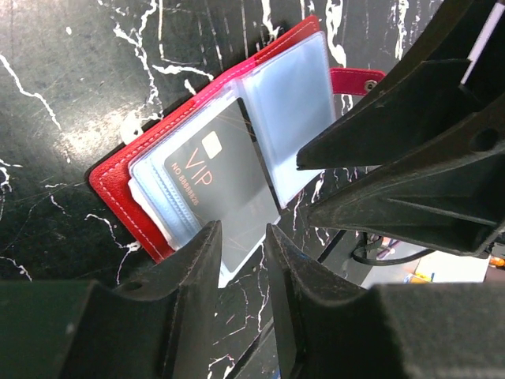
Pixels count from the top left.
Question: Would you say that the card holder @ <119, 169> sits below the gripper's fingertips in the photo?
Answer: no

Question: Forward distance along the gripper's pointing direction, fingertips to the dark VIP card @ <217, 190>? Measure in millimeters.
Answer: 19 mm

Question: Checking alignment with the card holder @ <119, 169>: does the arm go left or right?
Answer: left

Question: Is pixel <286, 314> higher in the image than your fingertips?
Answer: no

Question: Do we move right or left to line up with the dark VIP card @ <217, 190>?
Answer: left

